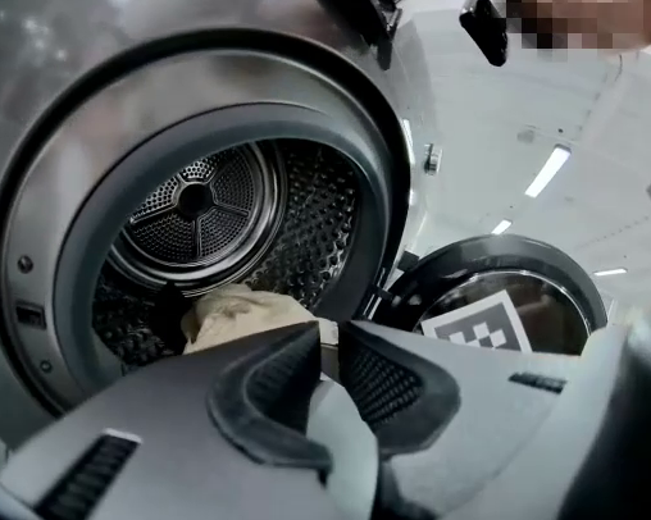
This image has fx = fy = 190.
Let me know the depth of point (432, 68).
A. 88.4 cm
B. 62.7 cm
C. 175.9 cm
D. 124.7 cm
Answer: D
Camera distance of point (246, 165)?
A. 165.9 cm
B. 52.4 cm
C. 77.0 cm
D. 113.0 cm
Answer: B
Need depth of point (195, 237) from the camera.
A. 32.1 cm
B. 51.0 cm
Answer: B
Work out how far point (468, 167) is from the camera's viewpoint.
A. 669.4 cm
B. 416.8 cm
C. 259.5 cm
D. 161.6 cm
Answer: C
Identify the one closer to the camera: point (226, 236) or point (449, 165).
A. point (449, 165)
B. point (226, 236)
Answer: B
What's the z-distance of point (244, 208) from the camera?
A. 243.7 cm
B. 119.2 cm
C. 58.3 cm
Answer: C
